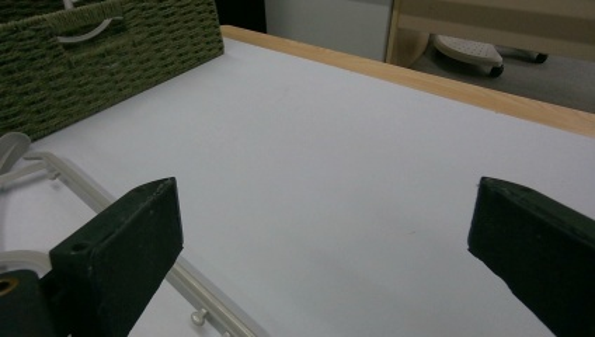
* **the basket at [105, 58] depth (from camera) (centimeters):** 39.0
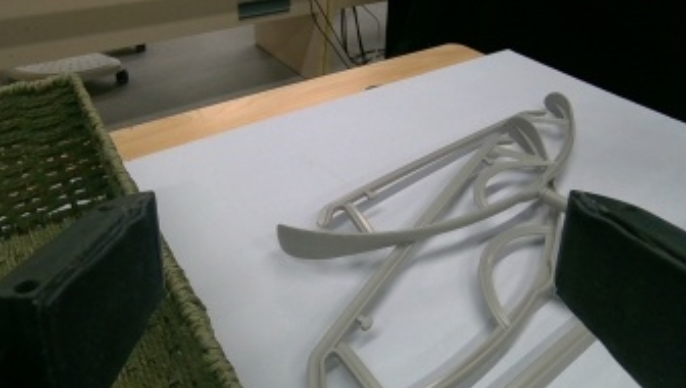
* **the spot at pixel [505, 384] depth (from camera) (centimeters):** 27.9
